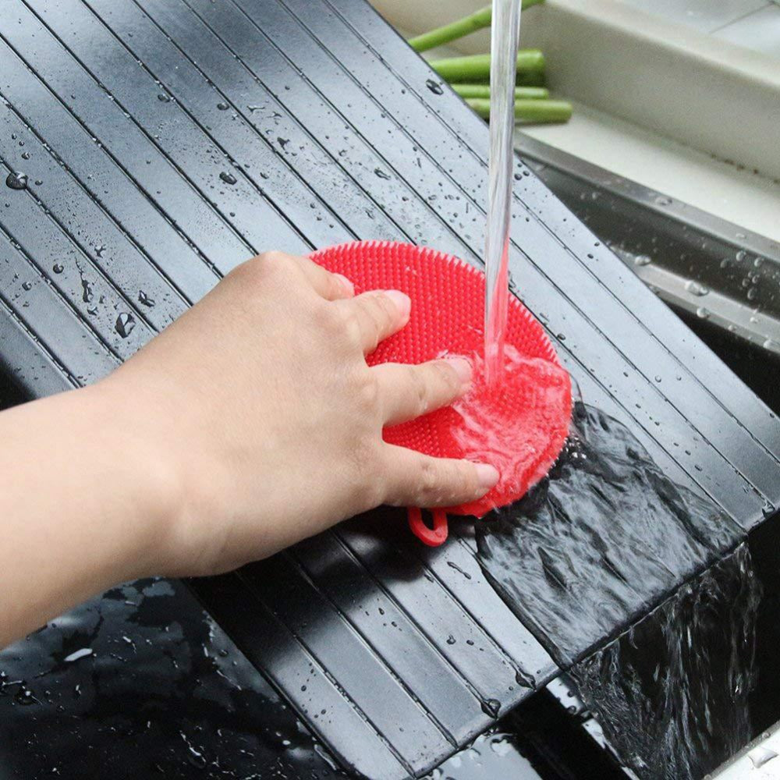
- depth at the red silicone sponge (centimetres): 66.9
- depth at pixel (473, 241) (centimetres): 71.3
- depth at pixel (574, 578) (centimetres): 63.3
